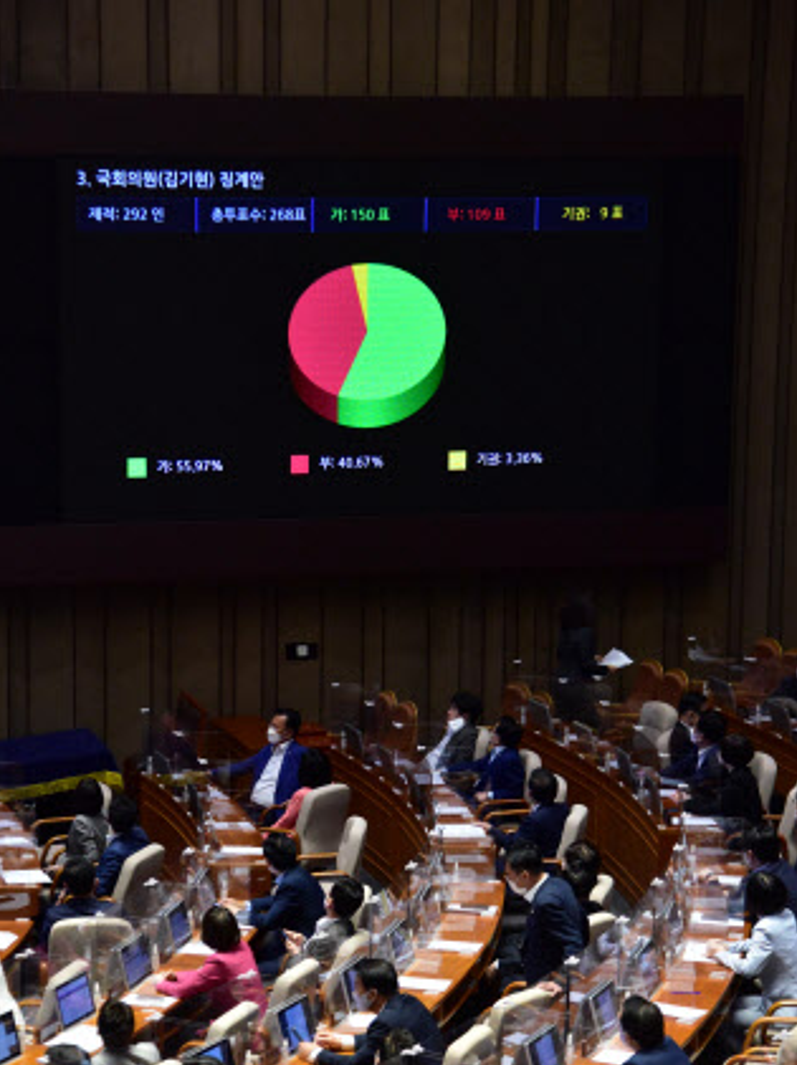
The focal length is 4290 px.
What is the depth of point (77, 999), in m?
17.516
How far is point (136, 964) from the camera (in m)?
18.562
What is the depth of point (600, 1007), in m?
16.734
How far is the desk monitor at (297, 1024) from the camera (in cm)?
1650.0
